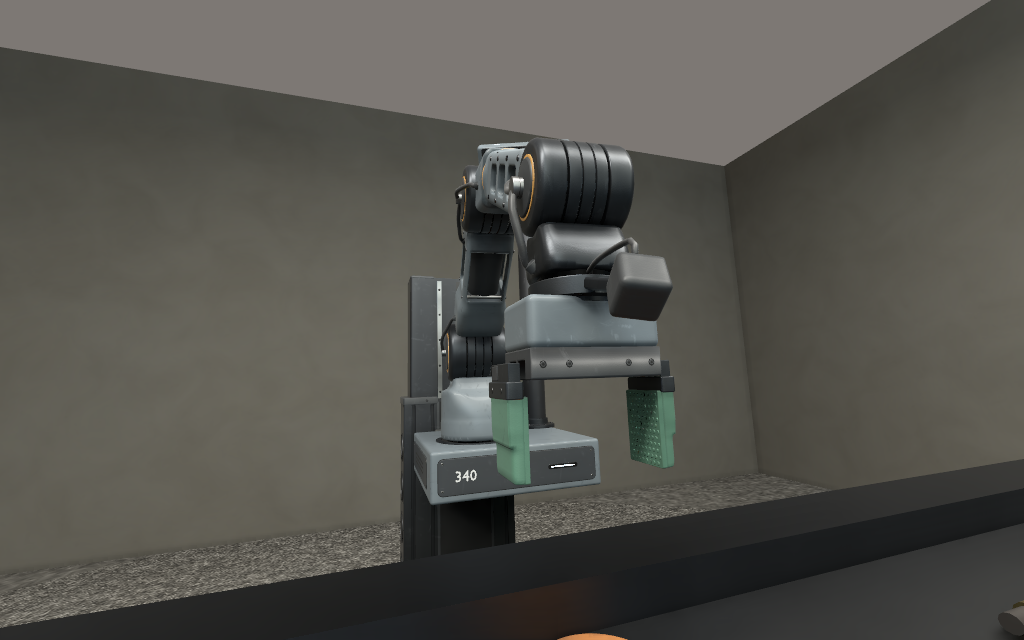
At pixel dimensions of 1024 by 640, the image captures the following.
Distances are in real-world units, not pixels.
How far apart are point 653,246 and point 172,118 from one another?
4116 millimetres

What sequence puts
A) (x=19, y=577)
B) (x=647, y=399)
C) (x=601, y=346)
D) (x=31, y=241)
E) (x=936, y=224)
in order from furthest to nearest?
1. (x=936, y=224)
2. (x=31, y=241)
3. (x=19, y=577)
4. (x=647, y=399)
5. (x=601, y=346)

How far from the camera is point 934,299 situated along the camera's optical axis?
2876mm

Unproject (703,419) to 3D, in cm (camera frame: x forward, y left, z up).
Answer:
(405.5, -187.8, -97.6)

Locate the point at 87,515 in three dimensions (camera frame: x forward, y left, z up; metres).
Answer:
(2.533, 2.599, -1.197)

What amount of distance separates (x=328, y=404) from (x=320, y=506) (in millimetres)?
708

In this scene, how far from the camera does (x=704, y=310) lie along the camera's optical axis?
167.47 inches

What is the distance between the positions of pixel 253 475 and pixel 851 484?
4.57 meters

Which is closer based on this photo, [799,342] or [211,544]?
[211,544]

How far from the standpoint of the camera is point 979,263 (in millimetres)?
2664

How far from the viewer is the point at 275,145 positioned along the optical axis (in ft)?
10.44

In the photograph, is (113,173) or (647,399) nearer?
(647,399)

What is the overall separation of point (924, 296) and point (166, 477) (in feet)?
17.39

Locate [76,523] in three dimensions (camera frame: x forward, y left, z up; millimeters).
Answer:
(2512, 2644, -1236)

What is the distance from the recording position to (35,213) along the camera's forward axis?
266.4 cm

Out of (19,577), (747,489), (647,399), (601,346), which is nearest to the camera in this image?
(601,346)

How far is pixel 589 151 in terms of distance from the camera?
281mm

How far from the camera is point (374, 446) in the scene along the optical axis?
10.149 feet

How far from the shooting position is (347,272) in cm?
321.2

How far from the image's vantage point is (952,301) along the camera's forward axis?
2.79 m

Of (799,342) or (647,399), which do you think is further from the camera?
(799,342)

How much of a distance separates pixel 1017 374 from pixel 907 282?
2.675ft

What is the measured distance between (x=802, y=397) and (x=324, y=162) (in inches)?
180.51
